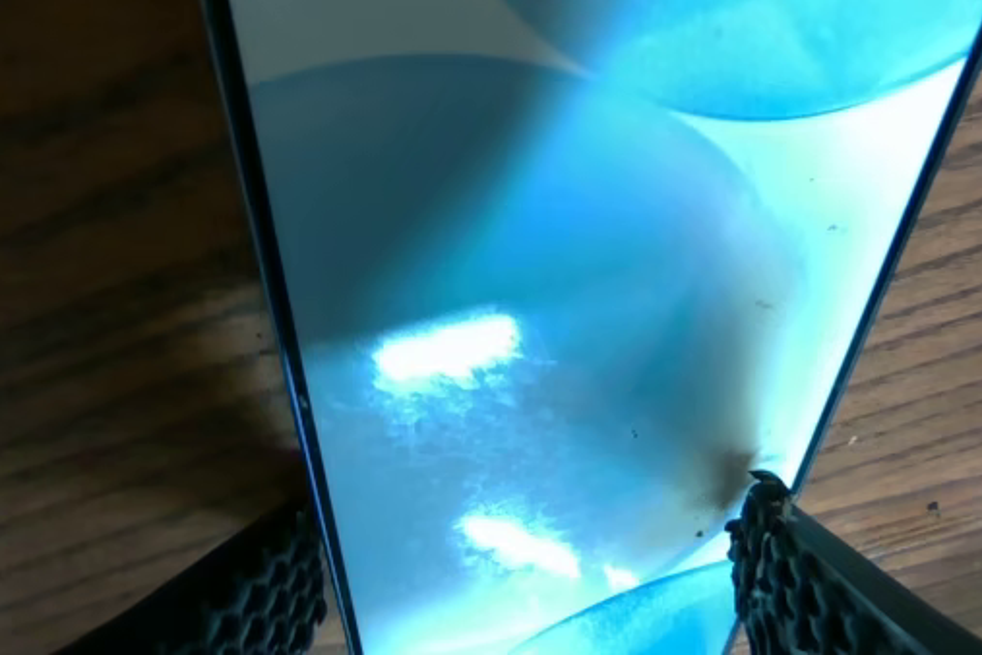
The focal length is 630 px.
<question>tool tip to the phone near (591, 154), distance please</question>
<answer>about 58mm</answer>
